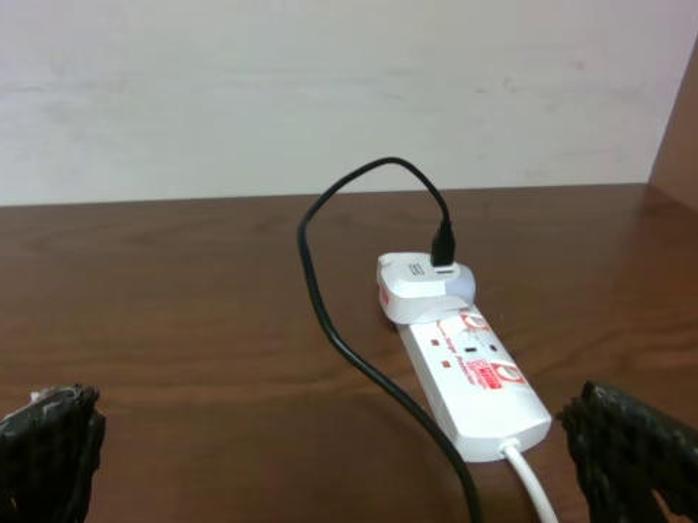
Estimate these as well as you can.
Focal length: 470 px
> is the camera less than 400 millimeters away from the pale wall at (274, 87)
No.
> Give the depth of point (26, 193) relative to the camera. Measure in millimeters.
555
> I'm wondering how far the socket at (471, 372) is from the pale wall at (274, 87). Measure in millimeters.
402
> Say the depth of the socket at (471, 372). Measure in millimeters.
306
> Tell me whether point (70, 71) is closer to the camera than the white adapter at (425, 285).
No.
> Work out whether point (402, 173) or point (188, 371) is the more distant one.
point (402, 173)
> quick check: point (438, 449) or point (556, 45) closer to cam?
point (438, 449)
